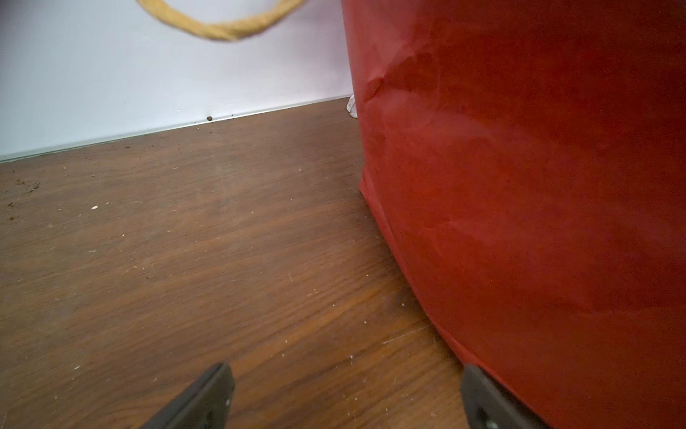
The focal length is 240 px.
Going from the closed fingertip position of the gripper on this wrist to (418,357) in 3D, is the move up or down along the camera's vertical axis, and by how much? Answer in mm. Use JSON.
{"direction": "down", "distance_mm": 44}

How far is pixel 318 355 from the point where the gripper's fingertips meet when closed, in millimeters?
98

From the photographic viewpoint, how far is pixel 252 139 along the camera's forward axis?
357 millimetres

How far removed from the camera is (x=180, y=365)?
6.91 inches

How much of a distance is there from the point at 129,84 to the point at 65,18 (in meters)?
0.073

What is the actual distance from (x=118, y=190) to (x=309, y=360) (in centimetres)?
29.6

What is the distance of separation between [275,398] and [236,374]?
33 millimetres

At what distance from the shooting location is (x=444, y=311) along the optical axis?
0.157 meters

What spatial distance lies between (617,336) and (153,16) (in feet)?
1.634

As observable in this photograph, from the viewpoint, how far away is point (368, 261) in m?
0.235

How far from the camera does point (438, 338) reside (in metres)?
0.193

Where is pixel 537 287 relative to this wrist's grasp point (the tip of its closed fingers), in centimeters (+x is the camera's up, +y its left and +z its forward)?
(2.8, -7.8, 0.1)

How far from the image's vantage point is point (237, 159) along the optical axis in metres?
0.326

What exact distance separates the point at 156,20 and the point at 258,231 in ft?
1.000

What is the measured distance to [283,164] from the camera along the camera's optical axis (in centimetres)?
32.2

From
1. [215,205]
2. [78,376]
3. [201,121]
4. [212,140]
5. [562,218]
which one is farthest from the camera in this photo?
[201,121]

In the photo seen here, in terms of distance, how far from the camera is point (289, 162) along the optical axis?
0.327 metres

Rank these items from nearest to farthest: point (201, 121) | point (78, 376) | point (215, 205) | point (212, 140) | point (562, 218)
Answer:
point (562, 218)
point (78, 376)
point (215, 205)
point (212, 140)
point (201, 121)

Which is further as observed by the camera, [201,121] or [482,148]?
[201,121]

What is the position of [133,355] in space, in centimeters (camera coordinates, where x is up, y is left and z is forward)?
(-9.0, 15.7, 17.9)

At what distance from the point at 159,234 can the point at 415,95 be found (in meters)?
0.269

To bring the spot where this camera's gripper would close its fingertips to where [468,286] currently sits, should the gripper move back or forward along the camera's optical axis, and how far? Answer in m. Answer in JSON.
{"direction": "forward", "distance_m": 0.032}

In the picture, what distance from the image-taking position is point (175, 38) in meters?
0.329

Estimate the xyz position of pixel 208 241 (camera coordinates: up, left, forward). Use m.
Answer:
(-0.015, 0.136, 0.243)

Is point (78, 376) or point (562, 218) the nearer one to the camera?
point (562, 218)

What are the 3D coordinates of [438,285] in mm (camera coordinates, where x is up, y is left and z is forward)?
(-35, -60, 150)
